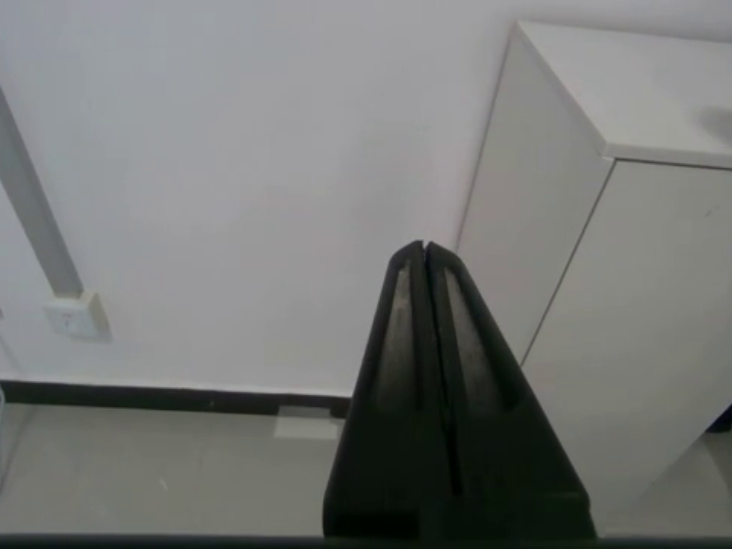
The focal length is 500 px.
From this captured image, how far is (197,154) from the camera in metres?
0.601

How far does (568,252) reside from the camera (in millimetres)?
338

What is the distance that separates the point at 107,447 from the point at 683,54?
0.998 m

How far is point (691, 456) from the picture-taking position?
81.5cm

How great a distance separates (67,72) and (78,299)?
1.108 feet

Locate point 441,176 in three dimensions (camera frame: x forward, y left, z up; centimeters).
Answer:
(61.3, -9.3, 12.1)

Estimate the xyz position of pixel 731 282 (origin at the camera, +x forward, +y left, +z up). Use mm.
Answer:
(359, -273, -6)

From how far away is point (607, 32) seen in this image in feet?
1.556

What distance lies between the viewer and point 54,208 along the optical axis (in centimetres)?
65.3

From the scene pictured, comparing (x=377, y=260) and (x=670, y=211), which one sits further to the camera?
(x=377, y=260)

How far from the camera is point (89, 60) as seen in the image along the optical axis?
53.2cm

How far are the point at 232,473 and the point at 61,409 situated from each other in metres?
0.346

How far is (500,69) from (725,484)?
2.468 ft

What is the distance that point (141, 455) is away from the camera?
2.869ft

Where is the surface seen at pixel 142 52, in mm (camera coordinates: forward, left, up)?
(526, 232, 231)

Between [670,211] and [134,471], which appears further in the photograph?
[134,471]

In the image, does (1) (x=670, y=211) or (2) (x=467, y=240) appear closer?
(1) (x=670, y=211)

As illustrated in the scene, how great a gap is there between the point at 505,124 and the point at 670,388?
29.8 cm

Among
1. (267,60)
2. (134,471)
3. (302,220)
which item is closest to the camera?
(267,60)

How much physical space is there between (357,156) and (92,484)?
706 millimetres

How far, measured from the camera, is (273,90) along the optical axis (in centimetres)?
54.9

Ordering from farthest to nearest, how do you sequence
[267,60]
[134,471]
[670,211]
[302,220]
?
[134,471] → [302,220] → [267,60] → [670,211]

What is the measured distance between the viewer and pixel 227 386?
0.898m
